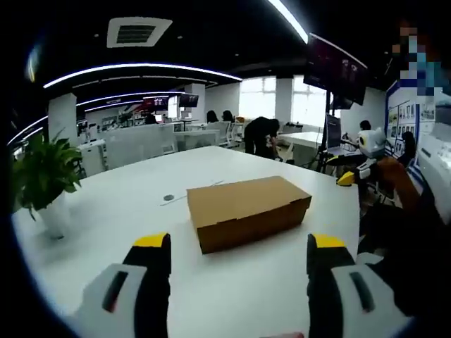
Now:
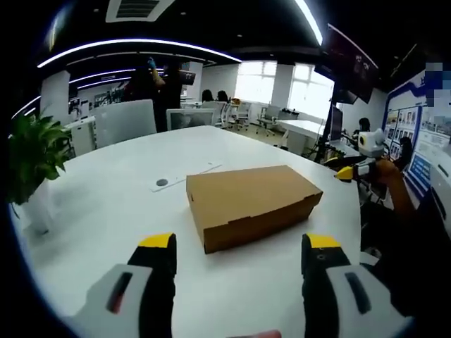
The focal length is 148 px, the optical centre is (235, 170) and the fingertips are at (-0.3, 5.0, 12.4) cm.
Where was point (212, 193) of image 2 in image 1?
[207, 202]
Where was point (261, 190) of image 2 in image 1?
[250, 197]
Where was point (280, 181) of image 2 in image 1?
[270, 189]
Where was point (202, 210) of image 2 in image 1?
[198, 216]
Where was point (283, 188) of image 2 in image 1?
[271, 194]
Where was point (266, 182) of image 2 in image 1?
[255, 190]
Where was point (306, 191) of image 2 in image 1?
[293, 196]
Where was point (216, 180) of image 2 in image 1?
[213, 192]
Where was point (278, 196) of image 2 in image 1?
[266, 201]
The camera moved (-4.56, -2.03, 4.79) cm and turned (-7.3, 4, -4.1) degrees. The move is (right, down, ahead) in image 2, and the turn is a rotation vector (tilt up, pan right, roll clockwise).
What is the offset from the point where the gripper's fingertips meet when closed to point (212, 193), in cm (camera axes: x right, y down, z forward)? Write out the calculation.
Same point in image 1: (207, 202)
Lens distortion: small
Corrected for the turn = (207, 202) rotated by (7.3, -4, 4.1) degrees = (195, 181)
Parallax in x = 195 - 212 = -17 px
Pixels from centre = 195 - 235 = -40 px
Depth = (focal length * move right - pixels from centre * move ahead) / parallax = (148 * (-4.56) - (-40) * 4.79) / (-17) = (-674.88 - (-191.6)) / (-17) = -483.28 / (-17) = 28.4 cm
Right of the camera ≈ -4.6 cm
Down from the camera ≈ 4.5 cm
Offset = (right, down, depth) - fingertips = (-4.6, 4.5, 28.4) - (-0.3, 5.0, 12.4) = (-4.3, -0.5, 16.0) cm
Between the fingers? no
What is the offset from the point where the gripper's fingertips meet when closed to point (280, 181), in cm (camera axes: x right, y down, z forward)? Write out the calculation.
Same point in image 1: (270, 189)
Lens distortion: small
Corrected for the turn = (270, 189) rotated by (7.3, -4, 4.1) degrees = (258, 172)
Parallax in x = 258 - 280 = -22 px
Pixels from centre = 258 - 235 = 23 px
Depth = (focal length * move right - pixels from centre * move ahead) / parallax = (148 * (-4.56) - 23 * 4.79) / (-22) = (-674.88 - 110.17) / (-22) = -785.05 / (-22) = 35.7 cm
Right of the camera ≈ 11.2 cm
Down from the camera ≈ 2.7 cm
Offset = (right, down, depth) - fingertips = (11.2, 2.7, 35.7) - (-0.3, 5.0, 12.4) = (11.5, -2.3, 23.3) cm
Between the fingers? no
